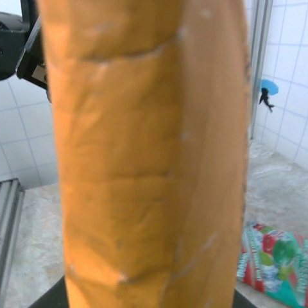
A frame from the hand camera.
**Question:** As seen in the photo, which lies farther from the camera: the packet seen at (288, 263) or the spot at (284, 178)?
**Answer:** The spot at (284, 178) sits farther back.

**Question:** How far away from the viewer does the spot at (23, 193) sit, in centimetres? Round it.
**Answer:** It's about 63 centimetres away.

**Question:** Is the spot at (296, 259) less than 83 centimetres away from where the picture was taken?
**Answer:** yep

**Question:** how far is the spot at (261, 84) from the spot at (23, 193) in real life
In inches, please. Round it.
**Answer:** It's about 29 inches.

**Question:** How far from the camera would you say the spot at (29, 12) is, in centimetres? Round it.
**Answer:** The depth is 20 centimetres.

